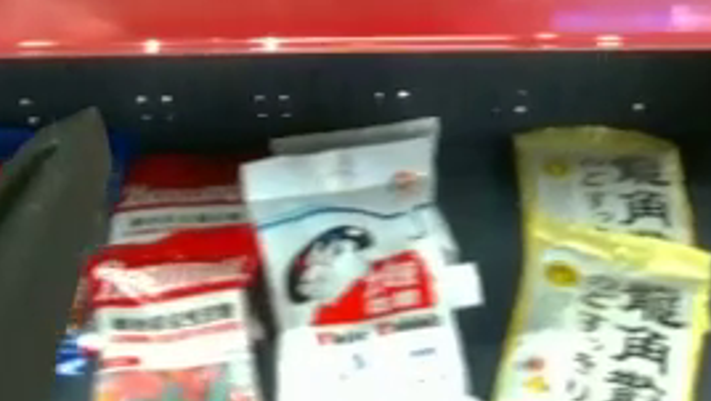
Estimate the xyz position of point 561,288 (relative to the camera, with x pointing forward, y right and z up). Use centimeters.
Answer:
(62.6, 14.8, -6.3)

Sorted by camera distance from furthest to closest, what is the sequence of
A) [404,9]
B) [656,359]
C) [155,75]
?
1. [155,75]
2. [656,359]
3. [404,9]

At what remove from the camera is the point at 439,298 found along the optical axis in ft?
1.993

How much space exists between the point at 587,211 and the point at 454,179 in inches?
4.32

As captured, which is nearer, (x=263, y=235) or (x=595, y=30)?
(x=595, y=30)

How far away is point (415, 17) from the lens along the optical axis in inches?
10.21

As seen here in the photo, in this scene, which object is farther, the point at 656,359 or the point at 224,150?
the point at 224,150

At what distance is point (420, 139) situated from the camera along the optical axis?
26.17 inches

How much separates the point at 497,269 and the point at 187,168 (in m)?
0.267

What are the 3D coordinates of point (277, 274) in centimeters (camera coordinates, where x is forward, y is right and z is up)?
(61.6, -5.4, -5.2)

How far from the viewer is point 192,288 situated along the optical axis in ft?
2.000

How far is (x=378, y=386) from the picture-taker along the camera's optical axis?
0.584 metres

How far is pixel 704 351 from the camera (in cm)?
61.7

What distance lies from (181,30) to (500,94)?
0.480 metres

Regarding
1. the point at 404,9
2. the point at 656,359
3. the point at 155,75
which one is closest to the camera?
the point at 404,9

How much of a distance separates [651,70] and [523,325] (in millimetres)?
239

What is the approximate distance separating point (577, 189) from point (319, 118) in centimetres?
21.7

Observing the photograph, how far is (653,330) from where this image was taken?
60.0cm

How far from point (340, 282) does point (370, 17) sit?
37.0 cm

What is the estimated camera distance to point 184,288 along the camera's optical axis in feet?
2.004

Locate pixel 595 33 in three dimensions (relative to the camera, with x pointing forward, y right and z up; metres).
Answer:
(0.259, 0.072, 0.050)

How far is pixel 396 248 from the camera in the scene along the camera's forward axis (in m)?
0.623

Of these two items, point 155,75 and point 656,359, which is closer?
point 656,359
